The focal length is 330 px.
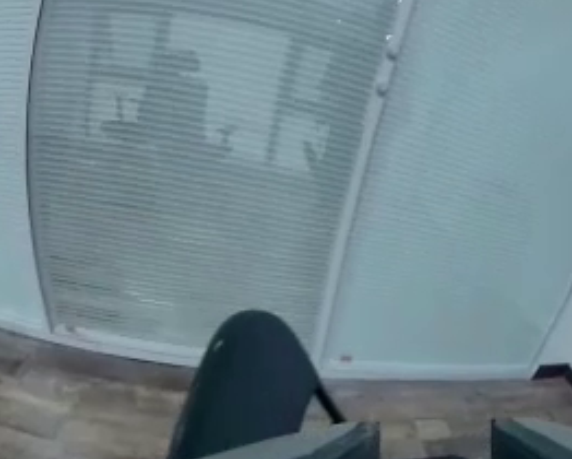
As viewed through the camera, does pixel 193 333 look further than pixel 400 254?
Yes

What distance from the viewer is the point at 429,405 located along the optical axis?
1206 millimetres

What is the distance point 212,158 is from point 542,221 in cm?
123.1

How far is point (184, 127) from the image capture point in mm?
1078

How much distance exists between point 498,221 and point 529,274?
327 millimetres

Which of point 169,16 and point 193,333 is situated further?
point 193,333

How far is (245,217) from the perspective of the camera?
1.16 m

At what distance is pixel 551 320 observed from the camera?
3.934ft

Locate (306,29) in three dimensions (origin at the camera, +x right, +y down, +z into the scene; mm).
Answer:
(23, -582, 940)

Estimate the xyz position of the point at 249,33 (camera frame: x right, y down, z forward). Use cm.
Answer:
(-13.7, -56.1, 96.3)

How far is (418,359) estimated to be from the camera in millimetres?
1321

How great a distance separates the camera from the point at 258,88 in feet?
3.33

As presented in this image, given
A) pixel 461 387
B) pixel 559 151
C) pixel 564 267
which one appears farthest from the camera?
pixel 461 387

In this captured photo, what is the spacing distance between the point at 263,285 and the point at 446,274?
69.3 cm

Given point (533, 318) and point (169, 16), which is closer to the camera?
point (169, 16)

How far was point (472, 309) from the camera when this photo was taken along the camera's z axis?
1.21m

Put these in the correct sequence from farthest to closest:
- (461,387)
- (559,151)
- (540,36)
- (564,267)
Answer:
(461,387) → (564,267) → (559,151) → (540,36)

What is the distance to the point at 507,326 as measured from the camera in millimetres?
1229

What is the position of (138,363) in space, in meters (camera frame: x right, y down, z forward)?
(-0.631, 0.518, 1.372)

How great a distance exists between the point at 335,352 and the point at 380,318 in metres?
0.25

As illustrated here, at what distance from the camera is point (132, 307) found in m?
1.33

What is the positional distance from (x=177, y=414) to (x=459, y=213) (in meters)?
1.25

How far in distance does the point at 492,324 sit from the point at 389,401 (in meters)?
0.58
